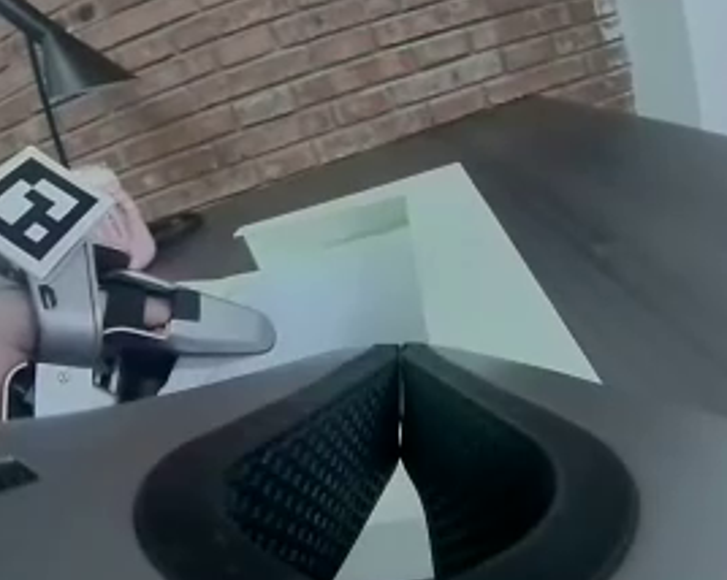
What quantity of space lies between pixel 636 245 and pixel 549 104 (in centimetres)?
48.9

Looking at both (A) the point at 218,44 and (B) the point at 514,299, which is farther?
(A) the point at 218,44

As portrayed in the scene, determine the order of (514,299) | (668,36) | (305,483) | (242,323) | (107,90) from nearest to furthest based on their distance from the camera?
(305,483) < (514,299) < (242,323) < (668,36) < (107,90)

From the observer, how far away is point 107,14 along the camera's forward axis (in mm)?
600

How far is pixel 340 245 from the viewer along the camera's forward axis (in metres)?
0.422

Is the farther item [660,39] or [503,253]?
[660,39]

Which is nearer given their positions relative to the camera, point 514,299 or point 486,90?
point 514,299

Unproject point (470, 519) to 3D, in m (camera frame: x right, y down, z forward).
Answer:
(0.023, 0.054, 0.095)

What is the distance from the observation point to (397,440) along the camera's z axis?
120mm

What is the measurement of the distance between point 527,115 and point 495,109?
0.102 metres

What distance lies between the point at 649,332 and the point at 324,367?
199 mm

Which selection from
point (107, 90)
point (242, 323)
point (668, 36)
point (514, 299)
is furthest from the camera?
point (107, 90)

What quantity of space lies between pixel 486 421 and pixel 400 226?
1.079 feet

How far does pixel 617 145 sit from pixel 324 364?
468mm

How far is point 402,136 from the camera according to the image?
2.465 ft

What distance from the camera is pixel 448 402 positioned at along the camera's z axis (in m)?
0.096

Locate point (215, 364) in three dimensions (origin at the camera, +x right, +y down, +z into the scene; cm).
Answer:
(-9.1, 4.9, 26.5)

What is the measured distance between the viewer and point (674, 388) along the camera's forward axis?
177 millimetres

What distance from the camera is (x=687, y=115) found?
0.610m

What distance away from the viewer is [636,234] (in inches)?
11.02

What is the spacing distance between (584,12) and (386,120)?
0.489m

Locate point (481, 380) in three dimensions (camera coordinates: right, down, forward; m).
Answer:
(0.026, 0.021, 0.095)

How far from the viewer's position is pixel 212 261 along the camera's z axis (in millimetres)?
542
